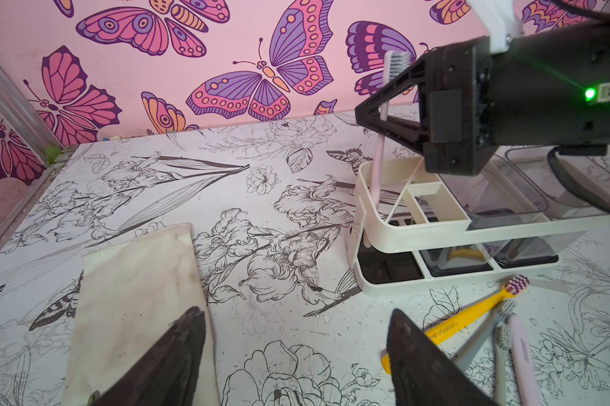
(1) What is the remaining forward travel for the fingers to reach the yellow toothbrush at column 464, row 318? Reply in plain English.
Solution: Only counting the approach direction, the yellow toothbrush at column 464, row 318 is forward of the fingertip plane by 10.0 cm.
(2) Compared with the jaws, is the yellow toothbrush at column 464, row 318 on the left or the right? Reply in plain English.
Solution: With respect to the fingers, the yellow toothbrush at column 464, row 318 is located on the right.
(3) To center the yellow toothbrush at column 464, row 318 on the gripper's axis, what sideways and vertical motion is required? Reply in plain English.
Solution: To line the gripper up with the yellow toothbrush at column 464, row 318 in its own frame, it should move 17.0 cm to the right and 13.8 cm down.
